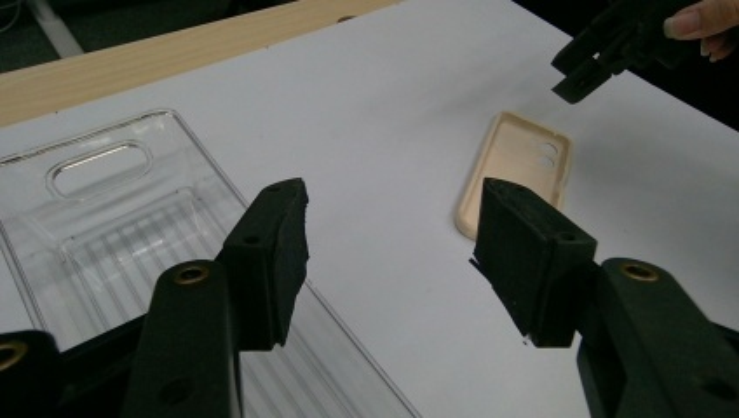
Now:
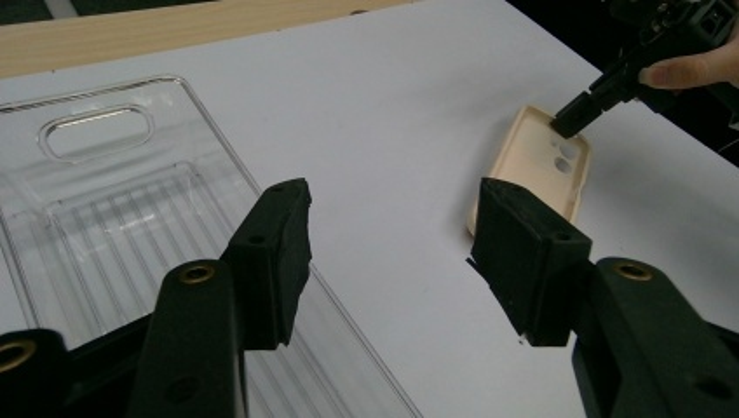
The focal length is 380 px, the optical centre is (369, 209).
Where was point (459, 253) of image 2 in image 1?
[459, 253]
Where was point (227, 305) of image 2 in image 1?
on the gripper
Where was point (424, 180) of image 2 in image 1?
[419, 181]
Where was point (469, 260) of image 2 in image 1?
[472, 260]
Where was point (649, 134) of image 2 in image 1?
[646, 112]
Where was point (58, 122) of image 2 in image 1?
[62, 165]
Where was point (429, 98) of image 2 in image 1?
[419, 99]
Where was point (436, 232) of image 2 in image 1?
[434, 232]
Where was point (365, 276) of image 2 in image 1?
[366, 282]
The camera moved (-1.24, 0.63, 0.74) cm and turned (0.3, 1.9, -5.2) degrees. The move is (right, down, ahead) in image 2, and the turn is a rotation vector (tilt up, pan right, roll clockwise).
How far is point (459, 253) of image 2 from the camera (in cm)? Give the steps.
Match in image 1: (459, 253)
Lens distortion: small
With the camera's turn undone = (459, 253) rotated by (-0.3, -1.9, 5.2) degrees = (441, 262)
Disparity in x = 441 - 459 = -18 px
Pixels from centre = 441 - 369 = 72 px
Depth = (focal length * move right - pixels from centre * move ahead) / disparity = (380 * (-1.24) - 72 * 0.74) / (-18) = (-471.2 - 53.28) / (-18) = -524.48 / (-18) = 29.1 cm
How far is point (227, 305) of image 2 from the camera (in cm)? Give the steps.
Match in image 1: it moves with the camera, so can't triangulate
Depth: about 6.5 cm
